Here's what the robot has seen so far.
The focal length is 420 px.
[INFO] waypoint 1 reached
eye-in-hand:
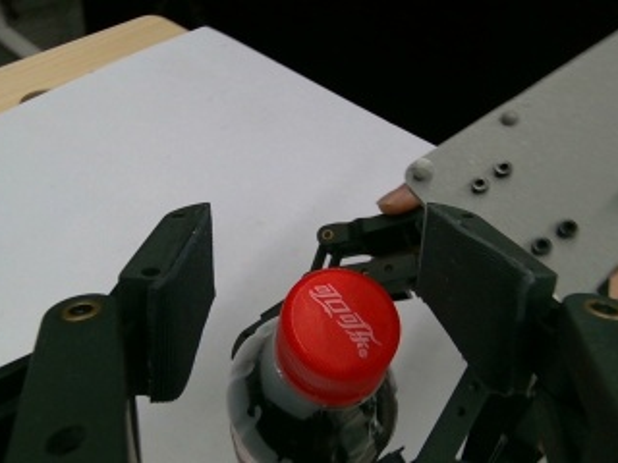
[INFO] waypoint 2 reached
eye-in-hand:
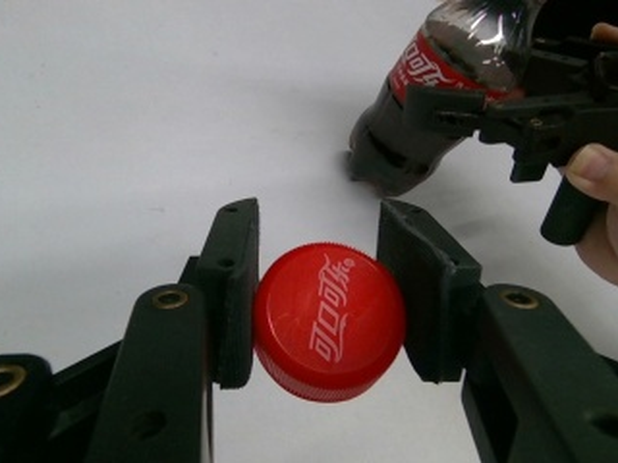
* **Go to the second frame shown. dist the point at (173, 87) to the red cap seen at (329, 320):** 226 mm
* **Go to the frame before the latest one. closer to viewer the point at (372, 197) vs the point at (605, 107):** the point at (605, 107)
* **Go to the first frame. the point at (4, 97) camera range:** 424 mm
